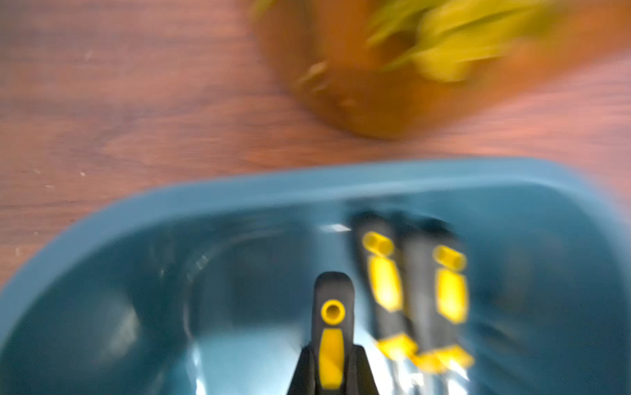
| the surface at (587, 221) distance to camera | 6.0 centimetres. |
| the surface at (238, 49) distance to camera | 11.3 centimetres. |
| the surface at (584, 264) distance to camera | 6.8 centimetres. |
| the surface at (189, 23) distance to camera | 11.1 centimetres. |
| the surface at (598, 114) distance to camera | 13.7 centimetres. |
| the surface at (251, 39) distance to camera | 11.4 centimetres. |
